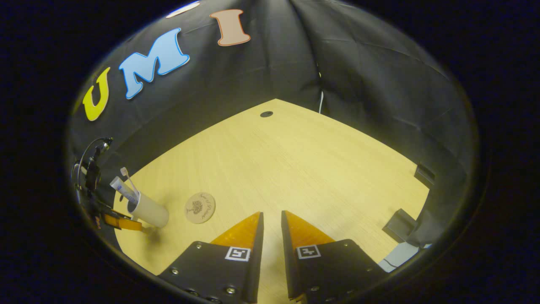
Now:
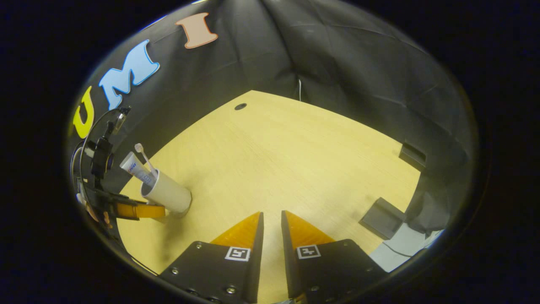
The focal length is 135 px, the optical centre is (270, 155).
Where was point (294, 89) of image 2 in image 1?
[315, 102]
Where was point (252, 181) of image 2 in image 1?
[279, 188]
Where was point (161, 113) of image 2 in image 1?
[183, 108]
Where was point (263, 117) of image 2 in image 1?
[290, 126]
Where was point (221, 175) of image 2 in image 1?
[246, 179]
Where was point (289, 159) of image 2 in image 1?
[317, 170]
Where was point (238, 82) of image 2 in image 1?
[264, 88]
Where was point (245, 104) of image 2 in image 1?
[271, 113]
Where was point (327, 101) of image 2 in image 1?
[348, 117]
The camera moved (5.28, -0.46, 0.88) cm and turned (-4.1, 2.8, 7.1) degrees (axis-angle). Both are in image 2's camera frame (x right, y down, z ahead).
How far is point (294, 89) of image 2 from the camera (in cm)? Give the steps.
In image 1: (315, 102)
Lens distortion: too large to triangulate
Depth by eye ≈ 67.3 cm
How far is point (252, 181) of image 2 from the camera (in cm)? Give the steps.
In image 1: (279, 188)
Lens distortion: too large to triangulate
Depth by eye ≈ 27.8 cm
